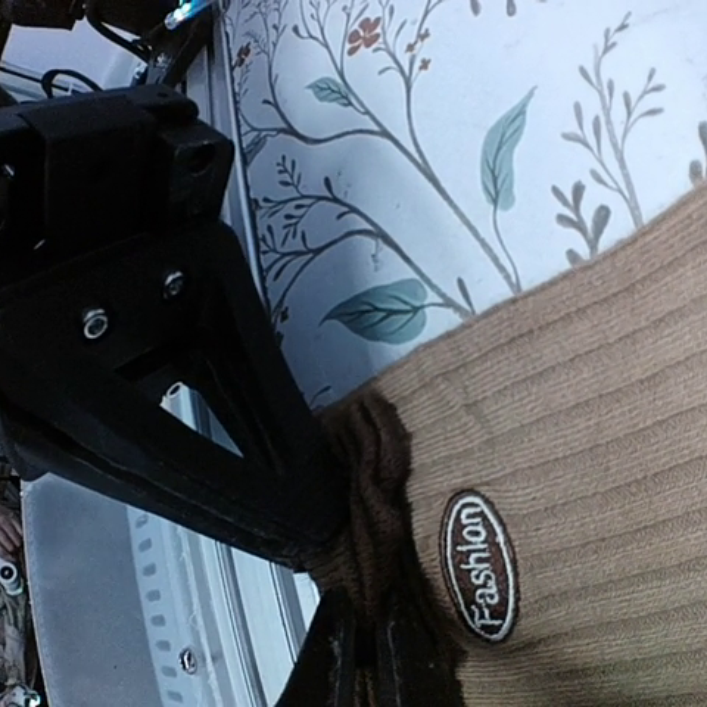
which side of the image does the brown knit located at [635, 408] need to move toward to line up with the gripper?
Answer: left
On which side of the gripper's jaws does the oval label located at [479, 560] appear in the photo, left or right?
Answer: right
In this photo, which way must the brown knit located at [635, 408] travel vertically to reach the oval label located at [479, 560]: up or down?
Answer: down
